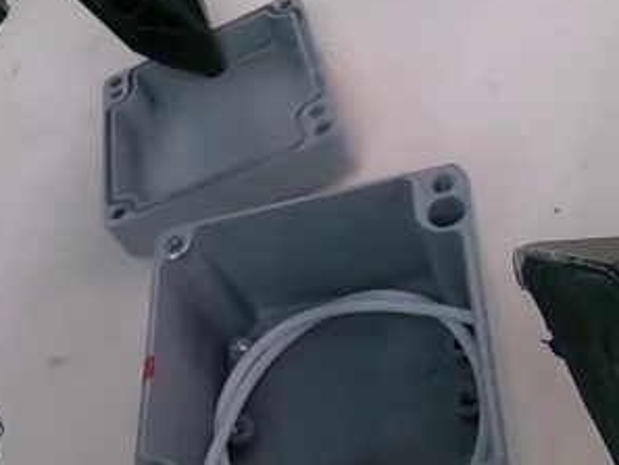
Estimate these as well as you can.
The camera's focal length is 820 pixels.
- In this picture, how far from the camera is point column 149, row 23? Measure in cm. Round it. Spell it out.
- Twenty-five centimetres
- Determine the additional camera distance of point column 390, row 119 over point column 313, row 355. Measure in cm. Round it. Spell it out.
- Six centimetres
- How far would I have to move to get from point column 390, row 119 to point column 259, row 459 in a straight line? Measure in cm. Round it. Spell it out.
- Twelve centimetres
- So how far away from us is point column 319, row 380 in this picture? Measure in cm. Round it. Spell it out.
- Nineteen centimetres
- Is point column 17, row 274 further away from the camera than point column 151, row 424?
- Yes
